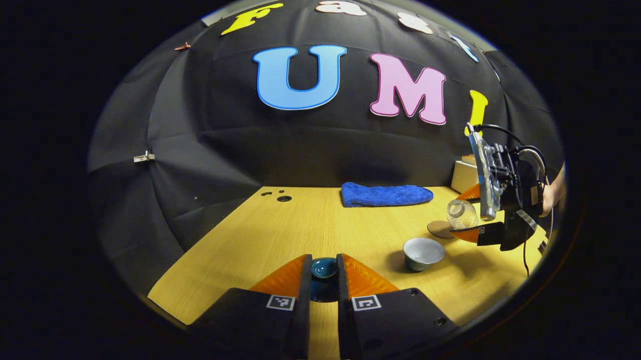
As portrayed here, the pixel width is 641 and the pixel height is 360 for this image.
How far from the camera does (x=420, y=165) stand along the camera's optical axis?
57.8 centimetres

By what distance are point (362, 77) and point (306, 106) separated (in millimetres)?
235

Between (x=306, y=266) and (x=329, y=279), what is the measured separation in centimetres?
2.2

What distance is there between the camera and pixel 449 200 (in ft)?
1.58

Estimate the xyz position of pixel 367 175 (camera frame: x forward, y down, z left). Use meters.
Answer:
(0.619, -0.045, -0.188)

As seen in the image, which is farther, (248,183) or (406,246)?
(248,183)

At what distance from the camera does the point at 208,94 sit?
0.42 m

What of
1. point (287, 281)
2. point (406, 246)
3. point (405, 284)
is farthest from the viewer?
point (406, 246)

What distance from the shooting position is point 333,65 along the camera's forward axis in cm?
40.2

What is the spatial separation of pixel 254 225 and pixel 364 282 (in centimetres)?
36.1

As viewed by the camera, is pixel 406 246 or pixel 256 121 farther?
pixel 256 121

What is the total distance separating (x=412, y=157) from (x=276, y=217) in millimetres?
566

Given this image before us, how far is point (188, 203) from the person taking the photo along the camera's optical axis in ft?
1.69

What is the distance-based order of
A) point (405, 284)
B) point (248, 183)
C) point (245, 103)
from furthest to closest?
point (248, 183)
point (245, 103)
point (405, 284)

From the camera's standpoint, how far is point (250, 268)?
230 millimetres

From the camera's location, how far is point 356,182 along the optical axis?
25.26 inches

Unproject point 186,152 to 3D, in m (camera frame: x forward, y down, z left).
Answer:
(0.483, -0.153, 0.556)

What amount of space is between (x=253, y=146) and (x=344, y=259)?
22.68 inches

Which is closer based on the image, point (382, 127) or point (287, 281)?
point (287, 281)

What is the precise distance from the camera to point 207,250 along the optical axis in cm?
25.7

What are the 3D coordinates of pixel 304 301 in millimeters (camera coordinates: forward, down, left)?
(68, 75, 9)

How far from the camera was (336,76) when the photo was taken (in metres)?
0.42

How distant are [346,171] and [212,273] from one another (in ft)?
1.86
